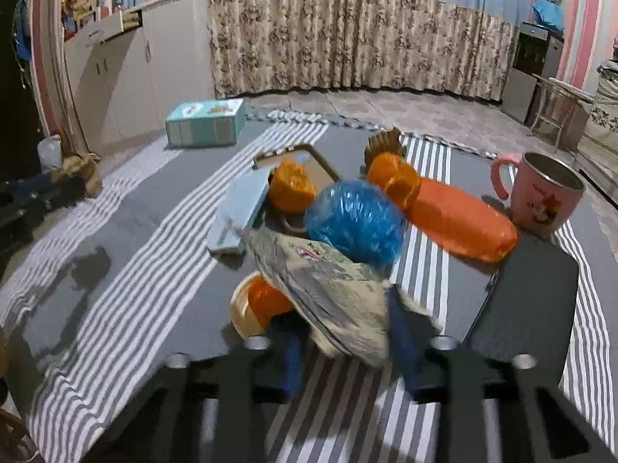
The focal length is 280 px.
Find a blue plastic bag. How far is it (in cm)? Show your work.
Pixel: (351, 216)
Endpoints: (316, 198), (402, 243)
Span in the image = sqrt((402 - 316)**2 + (243 - 198)**2) = 97 px
Real span ~ 6.9 cm
Depth = focal length * real span / span in the image = 280 * 6.9 / 97 = 19.9 cm
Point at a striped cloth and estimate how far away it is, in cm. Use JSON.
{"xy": [351, 441], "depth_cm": 11.3}
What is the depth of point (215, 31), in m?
1.503
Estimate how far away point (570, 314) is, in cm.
15.7
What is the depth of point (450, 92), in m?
2.453
